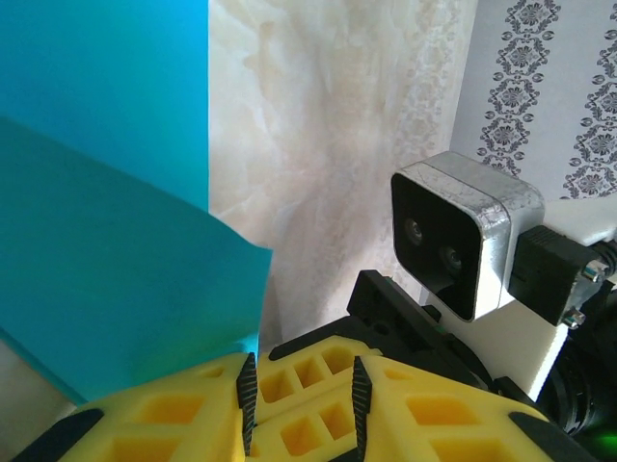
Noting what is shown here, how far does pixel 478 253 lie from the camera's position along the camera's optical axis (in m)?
0.101

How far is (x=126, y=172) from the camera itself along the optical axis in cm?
8.2

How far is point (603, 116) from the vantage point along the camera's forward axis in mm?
548

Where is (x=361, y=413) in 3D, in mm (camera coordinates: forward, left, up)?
(89, -14, -42)

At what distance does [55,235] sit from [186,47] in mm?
52

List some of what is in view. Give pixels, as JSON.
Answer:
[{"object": "paper", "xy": [105, 241]}]

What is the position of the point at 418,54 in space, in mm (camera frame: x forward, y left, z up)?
(290, -90, 139)

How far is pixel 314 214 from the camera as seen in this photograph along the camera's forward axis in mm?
178

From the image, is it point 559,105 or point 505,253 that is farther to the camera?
point 559,105

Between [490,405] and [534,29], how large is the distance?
27.09 inches

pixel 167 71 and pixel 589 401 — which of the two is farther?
pixel 589 401

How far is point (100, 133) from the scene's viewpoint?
0.075 metres

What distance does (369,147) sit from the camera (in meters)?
0.230

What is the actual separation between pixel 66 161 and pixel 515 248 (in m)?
0.109

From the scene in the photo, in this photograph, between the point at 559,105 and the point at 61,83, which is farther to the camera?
the point at 559,105

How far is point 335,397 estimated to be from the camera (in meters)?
0.120

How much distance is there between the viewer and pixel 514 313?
12.3 cm

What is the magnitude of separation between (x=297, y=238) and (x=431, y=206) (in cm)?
6.8
